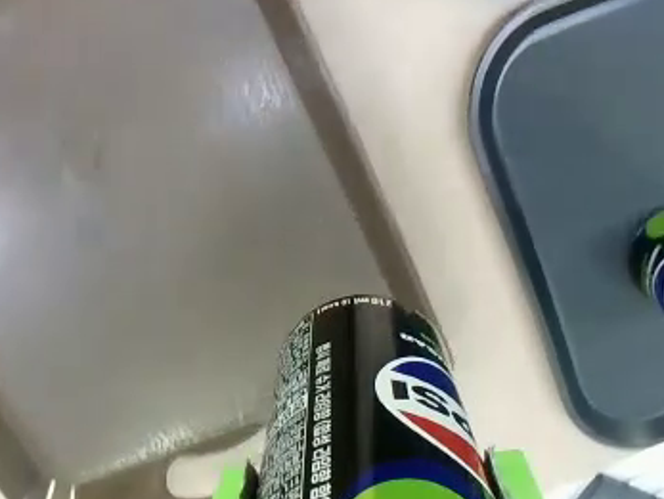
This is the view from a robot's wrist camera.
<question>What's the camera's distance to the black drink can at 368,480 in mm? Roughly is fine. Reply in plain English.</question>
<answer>106 mm from the camera.</answer>
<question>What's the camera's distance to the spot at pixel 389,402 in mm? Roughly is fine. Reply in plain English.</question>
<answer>129 mm, roughly.</answer>
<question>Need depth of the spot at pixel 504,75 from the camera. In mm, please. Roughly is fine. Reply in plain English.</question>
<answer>325 mm.</answer>
